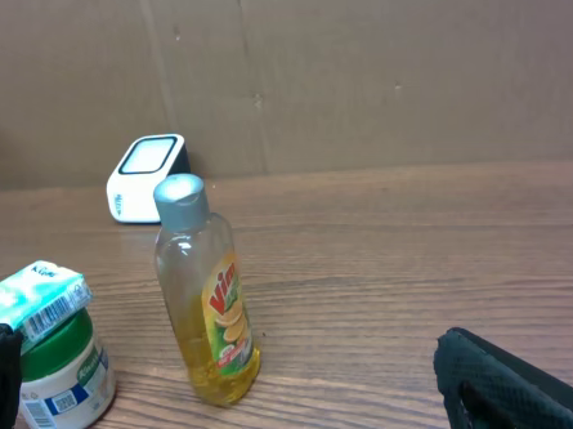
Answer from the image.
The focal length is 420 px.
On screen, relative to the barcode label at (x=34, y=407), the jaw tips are higher.
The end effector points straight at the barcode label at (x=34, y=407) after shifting 14 cm to the left and 17 cm down.
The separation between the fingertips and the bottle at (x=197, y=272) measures 16 cm.
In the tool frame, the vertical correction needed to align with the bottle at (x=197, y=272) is 8 cm down.
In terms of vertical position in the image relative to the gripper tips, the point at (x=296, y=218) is further up.
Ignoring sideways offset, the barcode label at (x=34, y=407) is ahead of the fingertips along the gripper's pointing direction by 12 cm.
